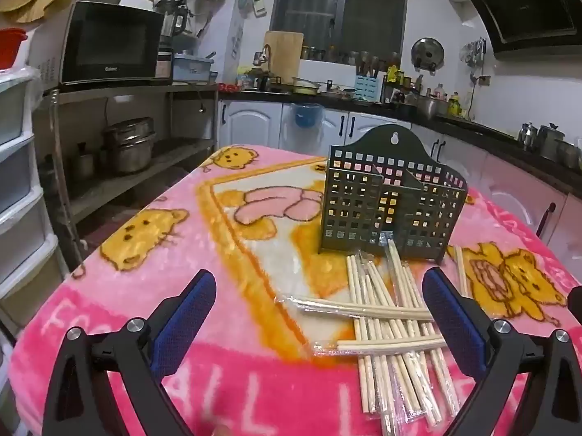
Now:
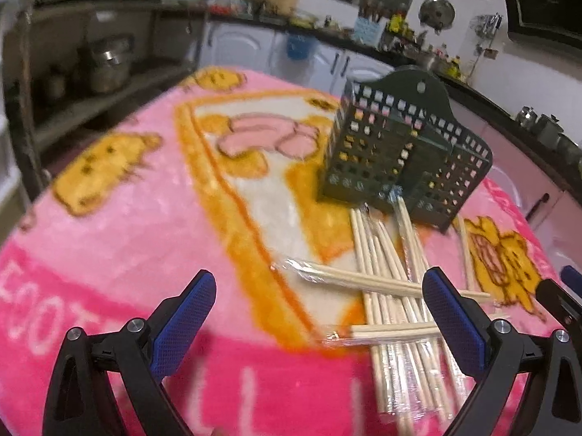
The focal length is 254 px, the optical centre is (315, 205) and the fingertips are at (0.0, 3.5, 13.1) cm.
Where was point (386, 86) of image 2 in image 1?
[364, 145]
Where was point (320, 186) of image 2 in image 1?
[320, 241]
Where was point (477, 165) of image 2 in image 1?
[455, 197]
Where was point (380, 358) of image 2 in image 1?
[366, 368]
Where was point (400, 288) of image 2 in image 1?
[387, 312]
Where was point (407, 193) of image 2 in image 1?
[396, 235]
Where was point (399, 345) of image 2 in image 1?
[384, 357]
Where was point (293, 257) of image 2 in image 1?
[294, 295]
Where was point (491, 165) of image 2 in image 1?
[468, 193]
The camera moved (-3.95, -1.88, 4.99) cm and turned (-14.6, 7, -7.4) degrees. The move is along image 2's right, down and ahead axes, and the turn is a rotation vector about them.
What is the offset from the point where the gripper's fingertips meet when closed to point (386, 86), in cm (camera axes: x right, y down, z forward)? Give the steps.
Match in image 1: (364, 145)
Lens distortion: too large to triangulate
Estimated depth: about 25.7 cm
Right of the camera: about 8.1 cm
Down from the camera: about -13.4 cm
From the fingertips = (right, down, depth) - fingertips = (8.1, -13.4, 25.7) - (0.0, 3.5, 13.1) = (8.1, -16.9, 12.6) cm
Between the fingers? no
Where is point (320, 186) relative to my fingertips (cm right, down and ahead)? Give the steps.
Match in image 1: (320, 241)
Lens distortion: small
Without the rotation = (320, 241) rotated by (14.6, -7, 7.4) degrees = (288, 174)
Parallax in x = 288 - 320 = -32 px
Pixels from centre = 288 - 315 = -27 px
Depth = (focal length * move right - pixels from centre * move ahead) / parallax = (254 * (-3.95) - (-27) * 4.99) / (-32) = (-1003.3 - (-134.73)) / (-32) = -868.57 / (-32) = 27.1 cm
Right of the camera = (x - centre x) * depth / focal length = (320 - 315) * 27.1 / 254 = 0.5 cm
Down from the camera = (y - centre y) * depth / focal length = (186 - 205) * 27.1 / 254 = -2.0 cm
From the fingertips = (right, down, depth) - fingertips = (0.5, -2.0, 27.1) - (0.0, 3.5, 13.1) = (0.5, -5.5, 14.0) cm
Between the fingers? no
